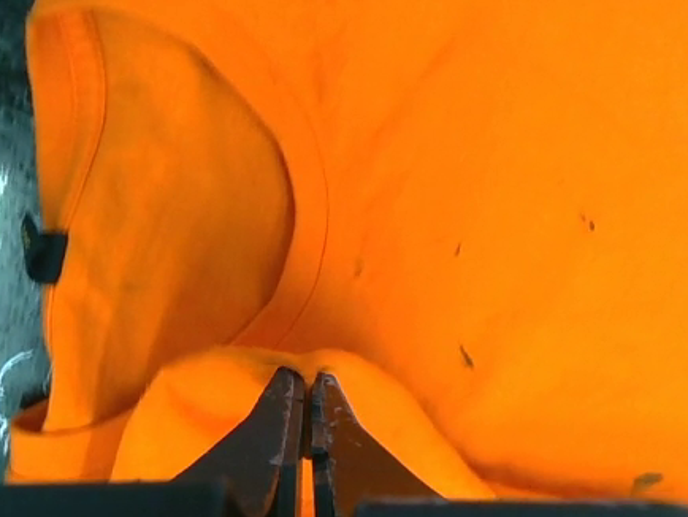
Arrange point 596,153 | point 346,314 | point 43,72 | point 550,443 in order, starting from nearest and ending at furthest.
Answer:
point 43,72
point 346,314
point 596,153
point 550,443

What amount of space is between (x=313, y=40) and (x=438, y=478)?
0.17 metres

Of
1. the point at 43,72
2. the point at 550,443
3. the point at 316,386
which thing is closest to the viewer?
the point at 316,386

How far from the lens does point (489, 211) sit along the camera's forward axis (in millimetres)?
261

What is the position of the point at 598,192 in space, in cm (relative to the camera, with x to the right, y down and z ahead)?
(11.1, -2.8, 27.8)

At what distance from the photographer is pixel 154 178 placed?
0.21 metres

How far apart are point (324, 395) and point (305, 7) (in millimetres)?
151

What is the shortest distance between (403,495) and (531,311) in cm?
21.5

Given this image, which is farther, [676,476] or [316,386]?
[676,476]

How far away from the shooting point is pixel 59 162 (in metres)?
0.19

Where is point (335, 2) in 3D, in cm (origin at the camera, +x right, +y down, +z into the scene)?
(-0.3, -8.9, 22.3)

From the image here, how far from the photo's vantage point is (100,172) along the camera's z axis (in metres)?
0.20

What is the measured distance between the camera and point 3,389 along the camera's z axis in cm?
21.1

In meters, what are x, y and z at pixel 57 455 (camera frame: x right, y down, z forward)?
(-0.095, 0.065, 0.196)

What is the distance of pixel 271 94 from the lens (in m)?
0.22

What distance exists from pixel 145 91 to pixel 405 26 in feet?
0.32

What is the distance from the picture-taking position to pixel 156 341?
219 mm

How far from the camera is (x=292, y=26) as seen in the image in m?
0.22

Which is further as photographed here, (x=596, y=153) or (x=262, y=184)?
(x=596, y=153)

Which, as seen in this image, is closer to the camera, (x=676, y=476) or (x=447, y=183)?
(x=447, y=183)

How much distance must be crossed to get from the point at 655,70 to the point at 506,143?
0.08 m

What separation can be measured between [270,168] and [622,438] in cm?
22.8

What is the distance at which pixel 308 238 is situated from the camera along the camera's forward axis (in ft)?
0.76
